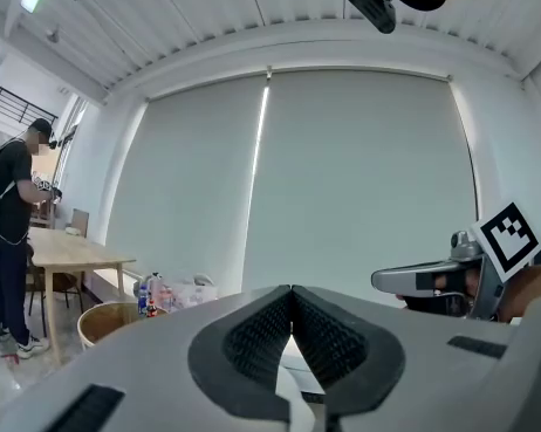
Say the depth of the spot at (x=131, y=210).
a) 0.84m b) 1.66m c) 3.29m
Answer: b
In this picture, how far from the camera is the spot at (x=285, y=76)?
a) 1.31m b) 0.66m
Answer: a
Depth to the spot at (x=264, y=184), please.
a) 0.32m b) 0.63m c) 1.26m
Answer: c
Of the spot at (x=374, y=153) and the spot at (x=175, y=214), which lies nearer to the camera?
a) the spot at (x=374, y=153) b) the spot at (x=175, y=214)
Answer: a
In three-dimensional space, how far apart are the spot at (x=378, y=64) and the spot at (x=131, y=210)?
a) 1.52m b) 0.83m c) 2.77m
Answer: c
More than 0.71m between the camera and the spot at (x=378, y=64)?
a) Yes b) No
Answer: a
